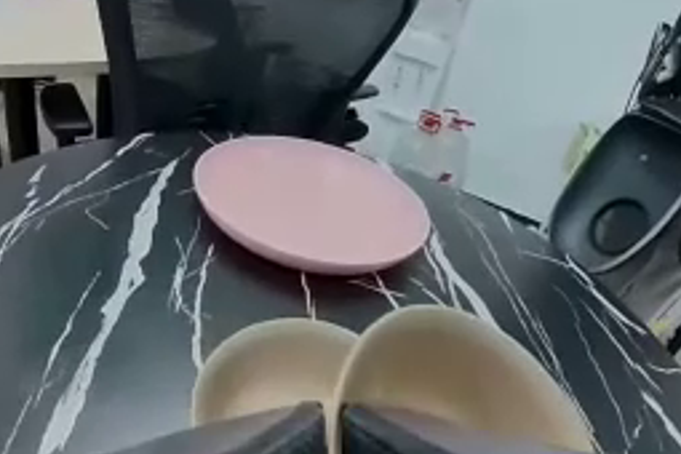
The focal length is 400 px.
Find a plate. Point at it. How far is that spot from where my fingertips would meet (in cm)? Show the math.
Where the fingertips would meet: at (352, 400), depth ≈ 11.0 cm
Plate: at (308, 204), depth ≈ 43.5 cm
Ahead = object depth - fingertip depth = 43.5 - 11.0 = 32.5 cm
Right of the fingertips ≈ -2.6 cm
Down from the fingertips ≈ -6.6 cm
Straight-line distance = sqrt(ahead^2 + right^2 + down^2) = sqrt(32.5^2 + (-2.6)^2 + (-6.6)^2) = 33.3 cm
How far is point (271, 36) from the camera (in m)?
0.555
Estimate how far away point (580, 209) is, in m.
0.850
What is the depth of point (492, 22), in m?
1.863
